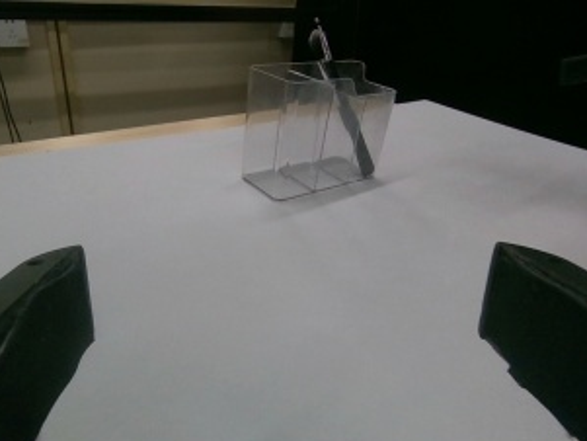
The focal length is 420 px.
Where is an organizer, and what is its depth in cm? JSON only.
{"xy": [316, 118], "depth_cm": 33.8}
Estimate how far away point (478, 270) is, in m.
0.300
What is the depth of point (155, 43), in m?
1.497
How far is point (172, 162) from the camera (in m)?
0.417
